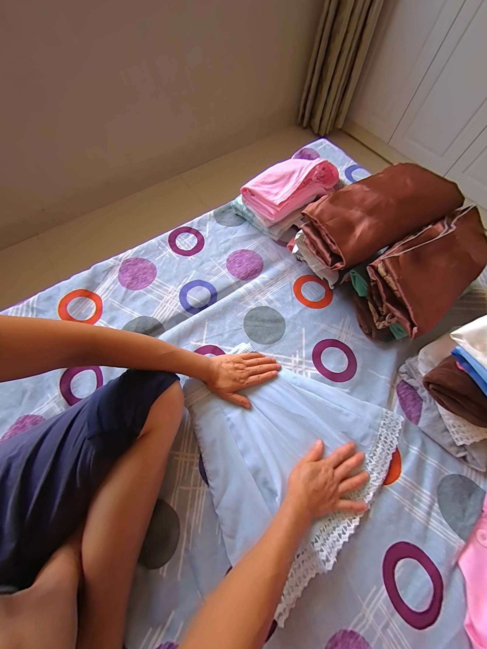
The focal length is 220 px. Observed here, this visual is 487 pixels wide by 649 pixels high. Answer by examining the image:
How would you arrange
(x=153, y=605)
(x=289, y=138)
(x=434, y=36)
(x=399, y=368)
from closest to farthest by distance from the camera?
(x=153, y=605)
(x=399, y=368)
(x=434, y=36)
(x=289, y=138)

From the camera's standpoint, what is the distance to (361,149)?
1.325 metres

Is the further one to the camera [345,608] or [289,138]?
[289,138]

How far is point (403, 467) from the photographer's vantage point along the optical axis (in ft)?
1.317

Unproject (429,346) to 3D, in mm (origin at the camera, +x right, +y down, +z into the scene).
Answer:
(355, 42, 423)

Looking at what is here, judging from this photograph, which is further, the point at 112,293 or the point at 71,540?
the point at 112,293

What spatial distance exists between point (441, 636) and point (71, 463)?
1.938 ft

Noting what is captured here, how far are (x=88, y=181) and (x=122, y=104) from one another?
45.7 centimetres

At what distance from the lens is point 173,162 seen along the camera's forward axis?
3.968ft

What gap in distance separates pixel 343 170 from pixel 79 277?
76.1 centimetres

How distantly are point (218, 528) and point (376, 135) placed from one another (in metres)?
1.794

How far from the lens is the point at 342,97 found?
47.70 inches

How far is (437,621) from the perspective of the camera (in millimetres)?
331

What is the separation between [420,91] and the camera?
100.2 cm

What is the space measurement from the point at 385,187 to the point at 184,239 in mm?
462

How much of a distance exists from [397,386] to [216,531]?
43.5 cm

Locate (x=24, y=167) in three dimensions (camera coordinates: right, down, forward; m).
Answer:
(-0.962, -0.690, 0.969)

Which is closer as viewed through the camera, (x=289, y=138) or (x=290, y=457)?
(x=290, y=457)

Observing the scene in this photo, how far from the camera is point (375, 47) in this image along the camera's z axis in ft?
3.450

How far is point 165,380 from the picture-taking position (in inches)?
13.46

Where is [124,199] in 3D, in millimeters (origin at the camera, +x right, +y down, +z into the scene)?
(-668, -701, 1235)

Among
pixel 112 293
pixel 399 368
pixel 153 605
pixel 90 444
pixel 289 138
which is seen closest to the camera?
pixel 90 444

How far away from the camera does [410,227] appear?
1.274ft
